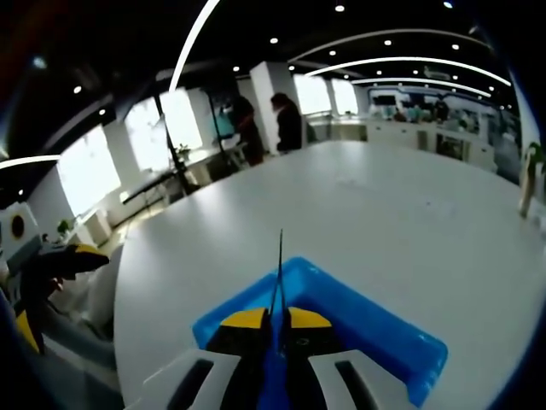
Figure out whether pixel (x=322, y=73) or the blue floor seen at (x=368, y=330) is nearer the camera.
The blue floor seen at (x=368, y=330).
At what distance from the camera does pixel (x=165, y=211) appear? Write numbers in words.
Twenty-two inches.
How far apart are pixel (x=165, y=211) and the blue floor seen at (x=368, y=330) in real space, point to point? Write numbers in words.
Twenty-six inches.
